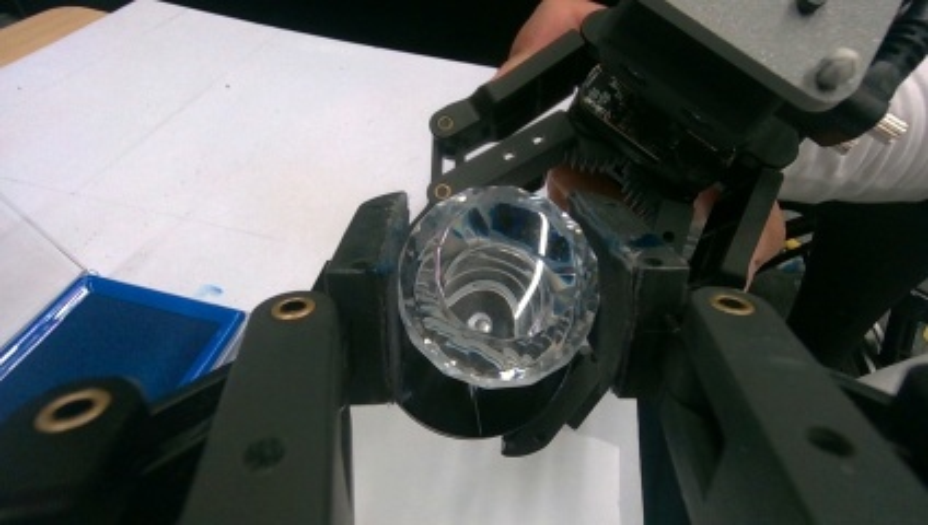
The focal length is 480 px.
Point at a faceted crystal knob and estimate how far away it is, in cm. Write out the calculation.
Position in the image: (497, 259)
Edge pixels: (497, 189), (497, 386)
Size in the image = 386 - 189 = 197 px
Real size ≈ 3.9 cm
Distance from the camera = focal length * real size / size in the image = 480 * 3.9 / 197 = 9.5 cm
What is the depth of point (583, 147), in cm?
14.7
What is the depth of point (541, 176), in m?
0.15
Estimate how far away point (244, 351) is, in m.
0.07
